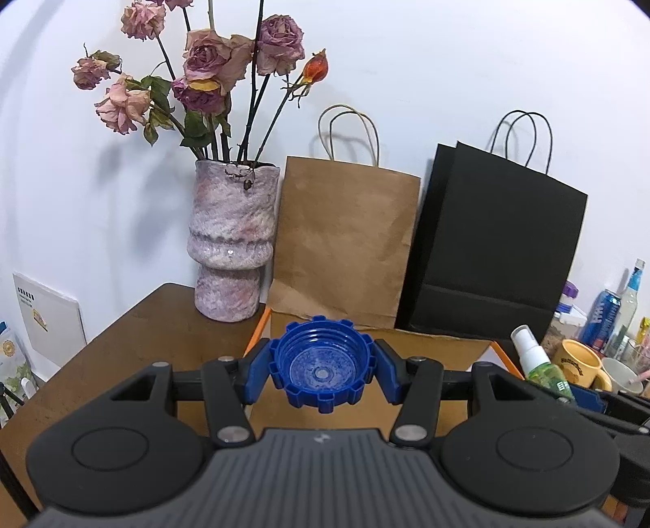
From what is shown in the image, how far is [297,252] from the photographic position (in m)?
0.468

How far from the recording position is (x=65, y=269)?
1.967ft

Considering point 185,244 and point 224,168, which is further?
point 185,244

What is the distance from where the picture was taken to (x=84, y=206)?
1.757 feet

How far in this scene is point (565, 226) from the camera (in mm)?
353

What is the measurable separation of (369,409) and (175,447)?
1.072 feet

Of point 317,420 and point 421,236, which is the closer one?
point 317,420

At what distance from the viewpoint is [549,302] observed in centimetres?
39.1

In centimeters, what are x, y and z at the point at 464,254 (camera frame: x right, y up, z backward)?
(19.5, 2.3, -39.0)

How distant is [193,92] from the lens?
0.867 ft

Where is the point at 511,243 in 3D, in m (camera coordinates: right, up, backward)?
(0.271, 0.040, -0.377)

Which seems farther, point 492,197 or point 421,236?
point 421,236

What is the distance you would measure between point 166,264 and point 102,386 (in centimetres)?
33.5

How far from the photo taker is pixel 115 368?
299 mm

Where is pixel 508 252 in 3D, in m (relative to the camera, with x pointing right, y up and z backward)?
(0.267, 0.026, -0.381)

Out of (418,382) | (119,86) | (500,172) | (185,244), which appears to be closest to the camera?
(418,382)

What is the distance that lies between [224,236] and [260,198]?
0.070 metres

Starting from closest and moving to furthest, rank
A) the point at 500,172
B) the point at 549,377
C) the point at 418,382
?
1. the point at 418,382
2. the point at 549,377
3. the point at 500,172

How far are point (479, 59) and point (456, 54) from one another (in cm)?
4.6

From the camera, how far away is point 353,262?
0.450 meters

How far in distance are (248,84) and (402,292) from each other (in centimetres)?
44.2

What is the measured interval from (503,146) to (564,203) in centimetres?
15.3

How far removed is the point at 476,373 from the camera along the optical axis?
88 millimetres
